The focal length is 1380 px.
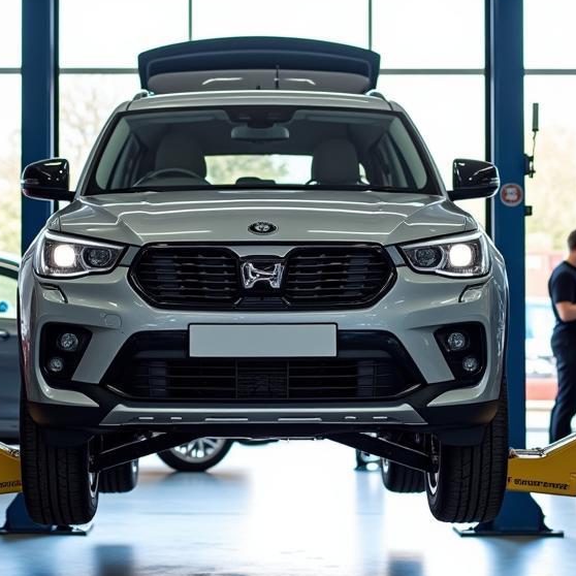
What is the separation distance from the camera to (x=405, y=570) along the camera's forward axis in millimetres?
5908

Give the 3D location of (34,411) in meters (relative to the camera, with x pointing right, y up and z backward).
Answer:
(-0.79, -0.38, -4.25)

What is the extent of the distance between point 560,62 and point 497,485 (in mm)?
12643

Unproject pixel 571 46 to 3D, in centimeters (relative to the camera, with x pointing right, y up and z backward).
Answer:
(335, 285, -1650)

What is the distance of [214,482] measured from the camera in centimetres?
910

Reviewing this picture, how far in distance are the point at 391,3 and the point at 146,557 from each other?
446 inches

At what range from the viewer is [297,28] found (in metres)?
16.3

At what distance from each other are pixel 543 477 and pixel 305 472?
505 cm

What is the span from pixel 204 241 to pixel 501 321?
0.98m

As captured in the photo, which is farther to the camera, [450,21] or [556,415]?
[450,21]

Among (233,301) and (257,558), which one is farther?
(257,558)

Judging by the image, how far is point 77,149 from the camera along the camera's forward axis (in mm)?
16355

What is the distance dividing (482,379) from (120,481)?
224 cm

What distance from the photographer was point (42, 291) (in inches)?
167

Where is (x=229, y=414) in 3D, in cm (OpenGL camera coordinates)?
(-18, -38, -413)

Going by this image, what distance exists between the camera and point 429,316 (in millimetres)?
4196

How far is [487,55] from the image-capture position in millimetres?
7224

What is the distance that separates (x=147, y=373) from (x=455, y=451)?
3.51 feet

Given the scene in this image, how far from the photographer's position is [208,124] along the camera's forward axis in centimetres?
551

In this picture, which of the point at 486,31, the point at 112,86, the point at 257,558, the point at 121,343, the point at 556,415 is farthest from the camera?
the point at 112,86

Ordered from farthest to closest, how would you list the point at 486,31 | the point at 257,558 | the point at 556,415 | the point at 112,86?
the point at 112,86, the point at 556,415, the point at 486,31, the point at 257,558

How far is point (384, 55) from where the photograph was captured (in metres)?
16.3
